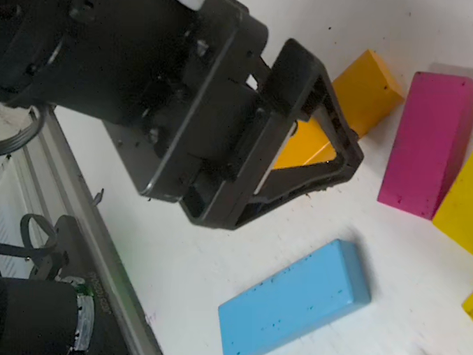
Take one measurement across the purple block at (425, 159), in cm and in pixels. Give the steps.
Actual size ≈ 5.9 cm
Edges: (410, 212), (450, 75)
Apparent size = sqrt((450 - 410)^2 + (212 - 75)^2) = 143 px
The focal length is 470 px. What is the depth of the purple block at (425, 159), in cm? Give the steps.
Distance from the camera = focal length * actual size / apparent size = 470 * 5.9 / 143 = 19.4 cm
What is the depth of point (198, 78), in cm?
15.2
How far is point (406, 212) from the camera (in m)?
0.22
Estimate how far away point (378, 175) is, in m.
0.23
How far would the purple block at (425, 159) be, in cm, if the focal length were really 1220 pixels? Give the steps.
Distance from the camera = focal length * actual size / apparent size = 1220 * 5.9 / 143 = 50.3 cm
